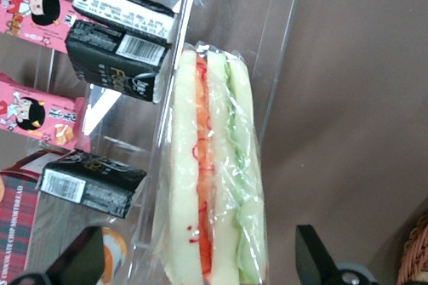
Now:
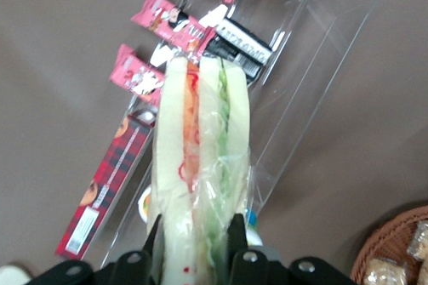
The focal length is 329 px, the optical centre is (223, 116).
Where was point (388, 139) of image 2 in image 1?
[401, 103]
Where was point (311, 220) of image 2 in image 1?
[322, 238]
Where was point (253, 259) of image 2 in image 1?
on the gripper
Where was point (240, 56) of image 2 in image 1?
[129, 38]
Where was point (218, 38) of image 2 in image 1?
[86, 19]
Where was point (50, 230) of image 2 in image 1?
out of view
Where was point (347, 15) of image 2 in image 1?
out of view
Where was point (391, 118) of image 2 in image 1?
[399, 72]
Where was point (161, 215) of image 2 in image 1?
moved
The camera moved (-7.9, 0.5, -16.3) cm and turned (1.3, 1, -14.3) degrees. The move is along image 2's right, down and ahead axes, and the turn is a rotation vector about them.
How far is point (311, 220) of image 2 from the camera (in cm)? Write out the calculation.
Match in image 1: (322, 238)
Lens distortion: small
Corrected for the turn = (322, 238) rotated by (-1.3, -1, 14.3) degrees = (283, 266)
Parallax in y = 266 − 220 = 46 px
Pixels from centre = 266 − 116 = 150 px
Depth = (focal length × move down − pixels from centre × move ahead) / parallax = (329 × 0.5 − 150 × (-16.3)) / 46 = (164.5 − (-2445)) / 46 = 2609.5 / 46 = 56.7 cm
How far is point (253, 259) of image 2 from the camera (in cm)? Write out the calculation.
Match in image 1: it moves with the camera, so can't triangulate
Estimated depth ≈ 10.6 cm
